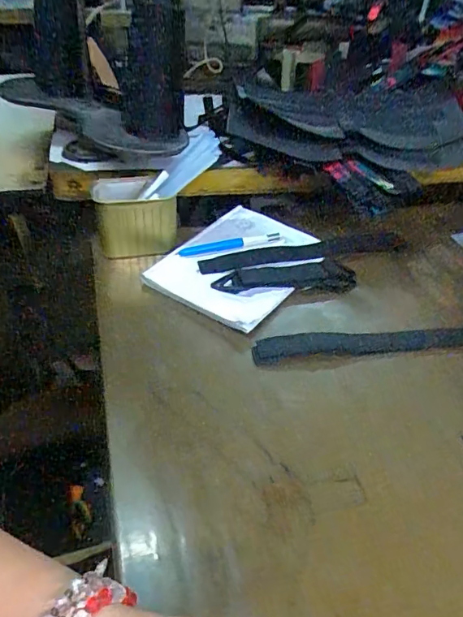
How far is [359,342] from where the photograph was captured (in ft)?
1.591

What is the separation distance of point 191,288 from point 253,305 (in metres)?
0.079

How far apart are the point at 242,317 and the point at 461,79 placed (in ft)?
1.576

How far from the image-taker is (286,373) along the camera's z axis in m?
0.451

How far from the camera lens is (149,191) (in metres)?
0.531

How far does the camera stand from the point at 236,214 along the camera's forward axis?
62.0 cm

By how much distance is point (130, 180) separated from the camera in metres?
0.549

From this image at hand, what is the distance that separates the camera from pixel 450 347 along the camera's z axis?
490 millimetres

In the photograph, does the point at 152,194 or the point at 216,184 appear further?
the point at 216,184

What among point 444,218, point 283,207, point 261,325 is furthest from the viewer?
point 283,207

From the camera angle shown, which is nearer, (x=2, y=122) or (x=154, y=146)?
(x=154, y=146)

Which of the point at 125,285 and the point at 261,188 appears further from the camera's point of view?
the point at 261,188

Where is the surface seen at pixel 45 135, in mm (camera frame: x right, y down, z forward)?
(-248, -232, 629)

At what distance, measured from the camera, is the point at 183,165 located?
0.532 metres

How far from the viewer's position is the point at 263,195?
676 millimetres

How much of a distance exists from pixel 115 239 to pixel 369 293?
0.341 m

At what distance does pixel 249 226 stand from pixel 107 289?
0.201 metres

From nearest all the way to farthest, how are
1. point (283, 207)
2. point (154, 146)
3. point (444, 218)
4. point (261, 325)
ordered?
point (261, 325), point (154, 146), point (444, 218), point (283, 207)

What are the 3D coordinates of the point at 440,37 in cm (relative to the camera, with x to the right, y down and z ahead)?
(30.7, -39.8, 69.1)

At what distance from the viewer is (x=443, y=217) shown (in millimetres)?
627

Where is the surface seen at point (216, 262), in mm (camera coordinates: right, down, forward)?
(-18, -55, 565)

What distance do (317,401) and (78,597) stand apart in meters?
0.262

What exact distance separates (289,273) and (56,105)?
334 mm
